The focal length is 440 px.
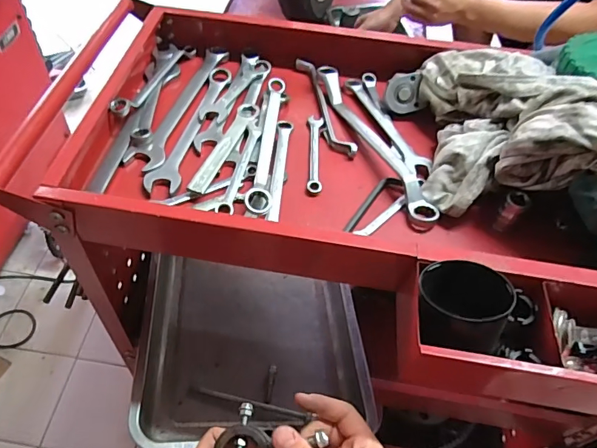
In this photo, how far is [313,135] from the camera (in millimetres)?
528

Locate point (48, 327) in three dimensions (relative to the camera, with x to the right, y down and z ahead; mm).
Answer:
(-598, 247, 988)

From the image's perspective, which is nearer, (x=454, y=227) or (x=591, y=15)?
(x=454, y=227)

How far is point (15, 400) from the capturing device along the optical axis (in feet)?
2.87

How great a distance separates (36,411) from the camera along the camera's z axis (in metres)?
0.87

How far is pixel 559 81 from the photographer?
0.46m

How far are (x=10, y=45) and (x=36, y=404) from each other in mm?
801

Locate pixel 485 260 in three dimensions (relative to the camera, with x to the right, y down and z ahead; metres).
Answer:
(0.149, 0.032, 0.377)

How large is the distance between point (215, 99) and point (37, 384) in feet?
2.55

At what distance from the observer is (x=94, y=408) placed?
0.88 meters

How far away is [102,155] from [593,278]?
47.3 centimetres

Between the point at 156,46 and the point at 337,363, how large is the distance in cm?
49.0

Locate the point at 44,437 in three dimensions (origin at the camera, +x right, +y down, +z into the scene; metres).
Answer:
(-0.524, 0.441, 0.835)

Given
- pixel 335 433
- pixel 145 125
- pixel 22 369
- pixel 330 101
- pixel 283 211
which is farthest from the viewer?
pixel 22 369

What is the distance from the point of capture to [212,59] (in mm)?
592

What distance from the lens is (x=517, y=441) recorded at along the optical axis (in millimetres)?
797

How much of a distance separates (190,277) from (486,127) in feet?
1.46

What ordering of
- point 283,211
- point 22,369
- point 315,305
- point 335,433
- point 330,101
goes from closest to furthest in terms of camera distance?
point 335,433 < point 283,211 < point 330,101 < point 315,305 < point 22,369

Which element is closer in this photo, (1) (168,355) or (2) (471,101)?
(2) (471,101)

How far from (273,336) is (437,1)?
73.9 cm

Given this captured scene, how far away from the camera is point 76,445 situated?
834mm

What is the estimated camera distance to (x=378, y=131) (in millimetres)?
542

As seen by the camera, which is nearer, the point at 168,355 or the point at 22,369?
the point at 168,355
